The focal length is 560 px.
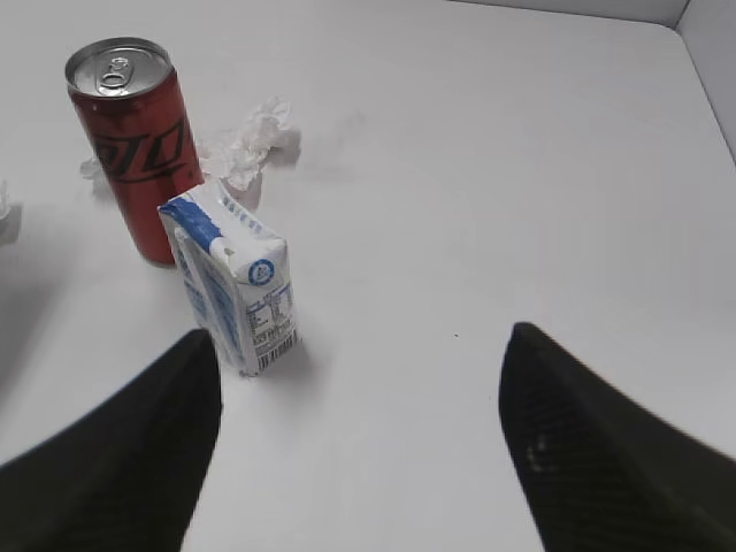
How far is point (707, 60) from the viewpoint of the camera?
1.855 ft

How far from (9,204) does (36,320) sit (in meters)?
0.108

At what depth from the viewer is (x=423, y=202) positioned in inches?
17.32

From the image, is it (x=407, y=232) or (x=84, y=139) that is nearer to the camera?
(x=407, y=232)

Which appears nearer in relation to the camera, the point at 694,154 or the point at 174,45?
the point at 694,154

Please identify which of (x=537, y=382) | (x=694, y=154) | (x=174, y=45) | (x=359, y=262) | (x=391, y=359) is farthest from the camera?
(x=174, y=45)

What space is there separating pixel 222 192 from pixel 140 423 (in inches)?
9.02

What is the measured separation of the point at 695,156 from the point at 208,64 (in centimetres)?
44.5

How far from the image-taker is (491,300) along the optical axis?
0.387 m

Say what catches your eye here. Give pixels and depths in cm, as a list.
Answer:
- carton (231,277): 26.4 cm

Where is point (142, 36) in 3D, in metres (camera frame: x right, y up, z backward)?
(-0.224, 0.215, -0.559)

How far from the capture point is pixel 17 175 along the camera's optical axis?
0.436 metres

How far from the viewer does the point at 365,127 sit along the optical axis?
492 millimetres

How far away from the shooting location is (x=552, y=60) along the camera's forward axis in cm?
57.0

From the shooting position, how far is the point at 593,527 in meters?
0.082

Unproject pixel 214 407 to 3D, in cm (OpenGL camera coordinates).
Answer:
(-3.2, -3.1, -11.6)

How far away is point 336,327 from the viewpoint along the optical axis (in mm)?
367

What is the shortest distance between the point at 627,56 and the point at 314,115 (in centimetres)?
33.2
